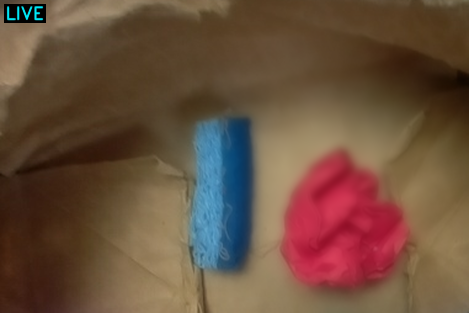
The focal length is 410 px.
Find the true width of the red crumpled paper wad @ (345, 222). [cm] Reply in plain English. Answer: I'd estimate 5.4 cm.
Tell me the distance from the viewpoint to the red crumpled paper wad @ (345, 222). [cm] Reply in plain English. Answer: Estimated at 16.7 cm.
